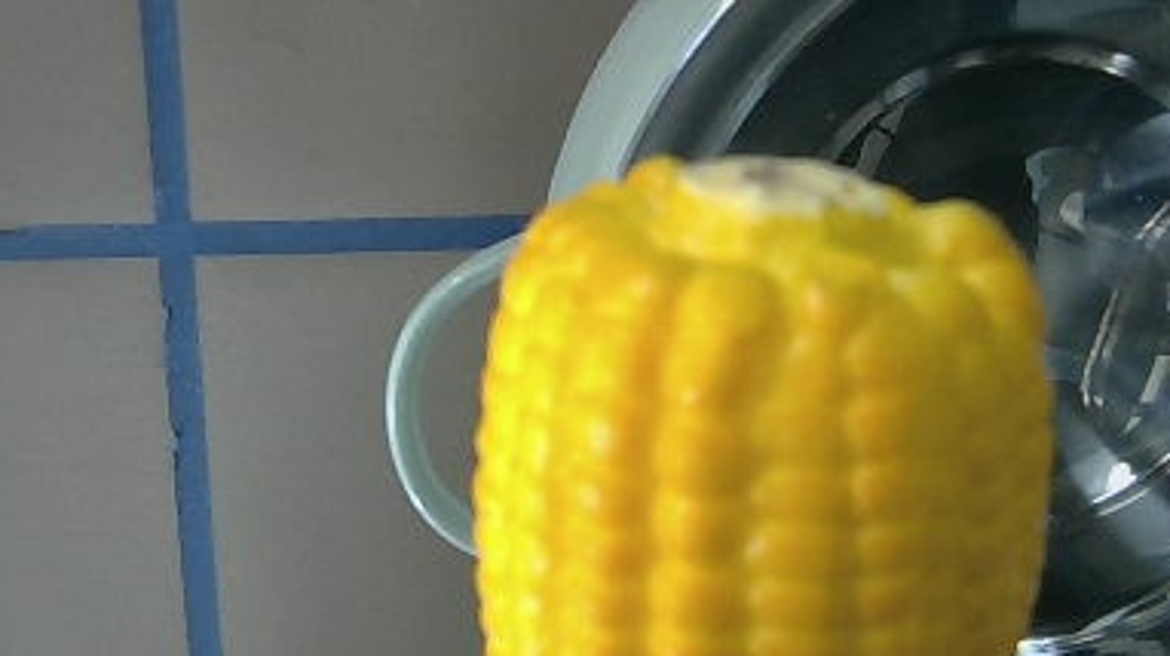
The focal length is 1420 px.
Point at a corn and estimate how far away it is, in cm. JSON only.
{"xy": [764, 446], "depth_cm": 11.0}
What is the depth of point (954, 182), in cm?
37.0
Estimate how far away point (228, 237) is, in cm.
40.0
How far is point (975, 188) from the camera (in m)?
0.37
